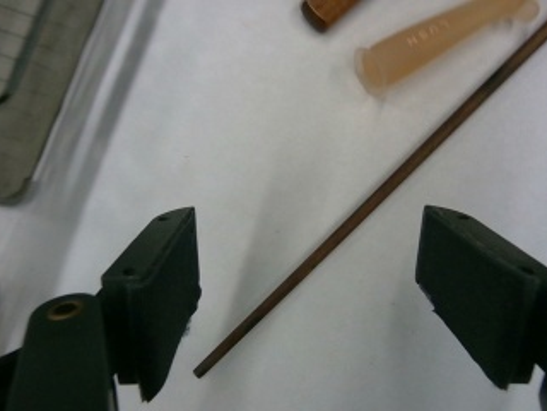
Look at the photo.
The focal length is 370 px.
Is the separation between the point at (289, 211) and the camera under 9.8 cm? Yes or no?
no

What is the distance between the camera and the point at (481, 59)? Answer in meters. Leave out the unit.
0.162

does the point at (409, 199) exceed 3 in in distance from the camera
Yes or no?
yes

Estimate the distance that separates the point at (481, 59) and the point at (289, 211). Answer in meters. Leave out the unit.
0.109

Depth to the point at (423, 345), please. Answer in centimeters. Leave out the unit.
15.1

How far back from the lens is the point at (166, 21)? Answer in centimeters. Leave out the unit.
16.5

